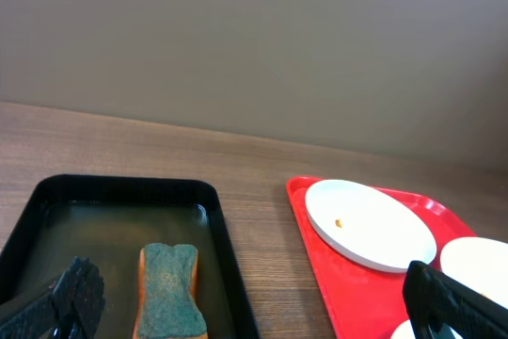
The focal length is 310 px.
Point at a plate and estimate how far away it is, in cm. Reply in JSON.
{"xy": [363, 222], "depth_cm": 44.4}
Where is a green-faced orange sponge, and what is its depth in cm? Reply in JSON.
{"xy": [169, 318], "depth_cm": 23.0}
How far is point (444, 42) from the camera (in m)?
0.57
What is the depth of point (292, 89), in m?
0.59
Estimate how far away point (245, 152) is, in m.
0.52
